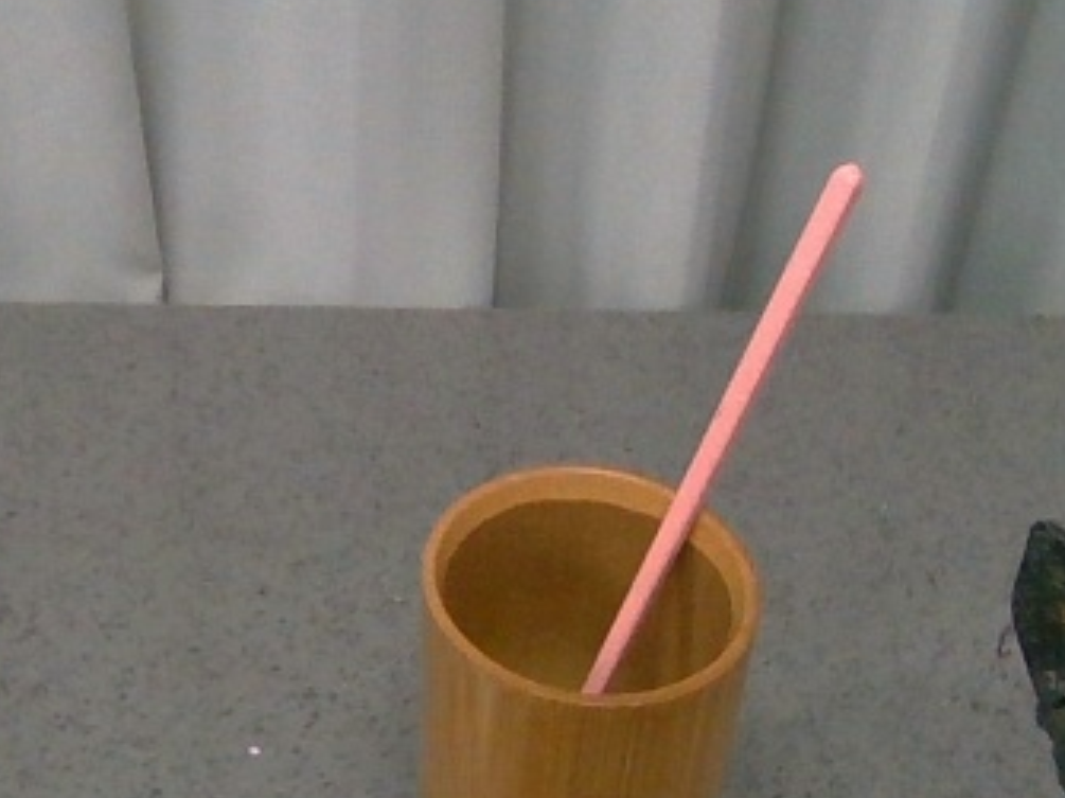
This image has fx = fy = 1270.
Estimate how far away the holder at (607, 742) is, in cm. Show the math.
Physical size ≈ 7.4 cm
Opposite edges: (424, 740), (730, 744)
Size in pixels = √((730 - 424)² + (744 - 740)²) = 306 px
Depth = focal length × physical size / size in pixels = 1270 × 7.4 / 306 = 30.7 cm
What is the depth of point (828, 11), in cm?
62.7
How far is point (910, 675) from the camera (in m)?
0.449
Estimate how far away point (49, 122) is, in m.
0.606
